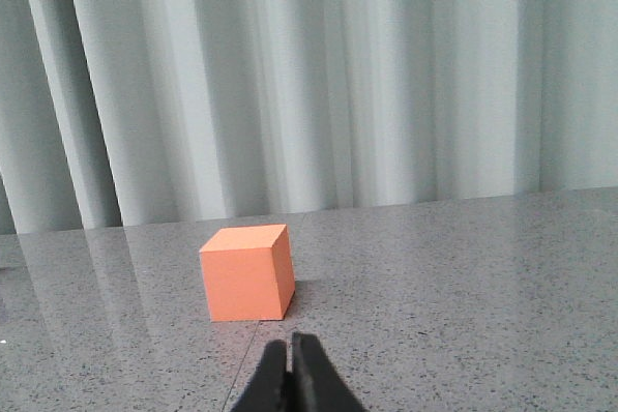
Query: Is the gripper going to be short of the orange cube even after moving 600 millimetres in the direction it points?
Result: nope
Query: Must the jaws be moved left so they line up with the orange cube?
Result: yep
